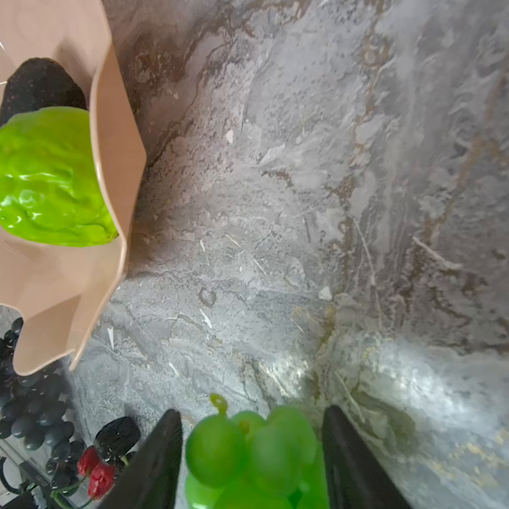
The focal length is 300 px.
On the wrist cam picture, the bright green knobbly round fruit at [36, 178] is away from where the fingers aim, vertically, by 5 cm up.
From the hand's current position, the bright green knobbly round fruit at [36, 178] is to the left.
